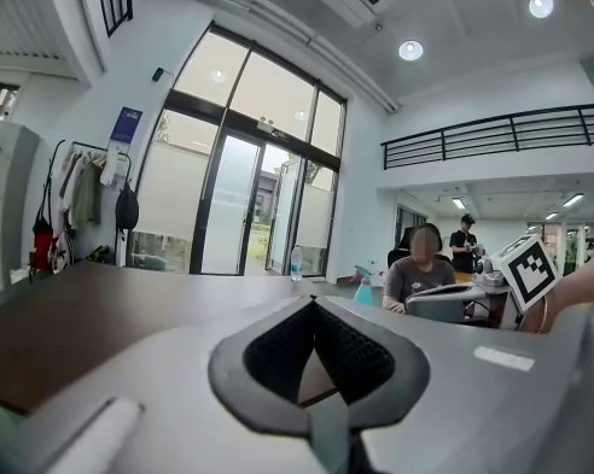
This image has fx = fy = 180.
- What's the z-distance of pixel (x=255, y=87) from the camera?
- roughly 251.8 cm
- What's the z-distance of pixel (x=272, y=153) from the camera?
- roughly 313.8 cm
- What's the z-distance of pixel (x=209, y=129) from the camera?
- roughly 232.4 cm
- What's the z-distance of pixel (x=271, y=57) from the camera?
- roughly 250.4 cm
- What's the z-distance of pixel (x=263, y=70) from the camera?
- roughly 252.2 cm
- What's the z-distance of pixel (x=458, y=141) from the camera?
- roughly 256.4 cm
